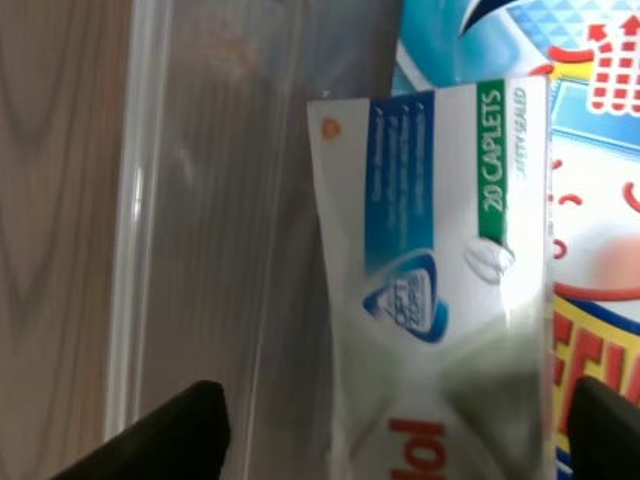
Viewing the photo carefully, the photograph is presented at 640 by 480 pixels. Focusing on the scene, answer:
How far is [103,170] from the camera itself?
25.0 centimetres

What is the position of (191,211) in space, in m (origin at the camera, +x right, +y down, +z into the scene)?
(-0.054, -0.012, 0.220)

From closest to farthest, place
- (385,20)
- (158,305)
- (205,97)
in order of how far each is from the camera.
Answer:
(385,20) < (205,97) < (158,305)

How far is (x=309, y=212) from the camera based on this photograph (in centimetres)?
18.6

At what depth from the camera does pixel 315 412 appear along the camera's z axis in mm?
192

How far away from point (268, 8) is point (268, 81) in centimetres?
2.8

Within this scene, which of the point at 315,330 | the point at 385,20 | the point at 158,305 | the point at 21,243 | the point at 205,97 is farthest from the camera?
the point at 21,243

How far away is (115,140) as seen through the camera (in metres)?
0.243

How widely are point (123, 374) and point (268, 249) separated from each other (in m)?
0.111

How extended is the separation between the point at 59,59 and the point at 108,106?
0.044 metres

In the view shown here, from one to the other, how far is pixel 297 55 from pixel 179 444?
145 mm

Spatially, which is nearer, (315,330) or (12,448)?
(315,330)

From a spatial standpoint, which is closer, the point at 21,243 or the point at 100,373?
the point at 100,373

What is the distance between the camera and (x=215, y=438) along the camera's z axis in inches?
3.76

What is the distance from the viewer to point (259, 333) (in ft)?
0.670

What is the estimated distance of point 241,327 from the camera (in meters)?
0.209

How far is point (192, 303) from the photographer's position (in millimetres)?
224

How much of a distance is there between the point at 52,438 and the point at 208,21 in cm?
23.5

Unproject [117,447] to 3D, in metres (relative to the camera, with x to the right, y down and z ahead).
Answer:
(-0.027, 0.028, 0.071)

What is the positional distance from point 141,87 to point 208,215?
0.069 metres

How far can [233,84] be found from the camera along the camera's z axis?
0.203m

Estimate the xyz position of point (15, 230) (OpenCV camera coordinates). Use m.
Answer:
(-0.165, -0.005, 0.293)

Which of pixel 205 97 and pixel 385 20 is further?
pixel 205 97
